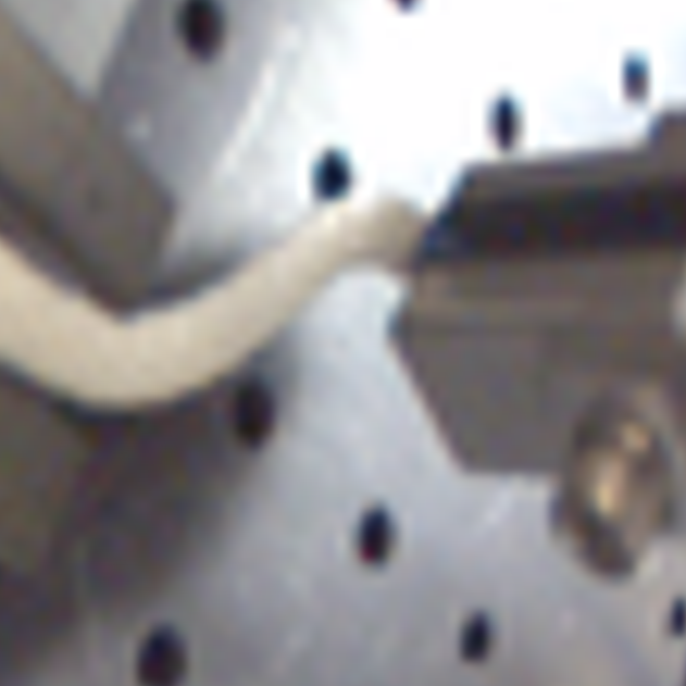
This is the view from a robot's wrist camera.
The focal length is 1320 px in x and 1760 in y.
[request] Taking 0.3 m as the threshold, is the surface at (293, 417) beyond it from the camera?
[A] Yes
[B] No
[reply] [B]
[request] Is the surface at (505, 106) or the surface at (180, 93) the nearer one?
[A] the surface at (180, 93)
[B] the surface at (505, 106)
[reply] [A]
[request] I'd like the distance from the camera to the surface at (367, 367).
[A] 0.319 m
[B] 0.611 m
[C] 0.087 m
[D] 0.166 m
[reply] [D]
[request] Could you check if the surface at (130, 517) is closer to the camera than 0.33 m?
[A] No
[B] Yes
[reply] [B]
[request] How far is the surface at (56, 81) from where the picture was taken?
[A] 0.054 m
[B] 0.103 m
[reply] [B]
[request] Please compute the straight-line distance between the surface at (293, 417) and the surface at (155, 106).
[A] 0.034 m
[B] 0.019 m
[reply] [A]
[request] Guess how far the surface at (155, 106) is from the lens.
[A] 0.142 m
[B] 0.536 m
[C] 0.276 m
[reply] [A]
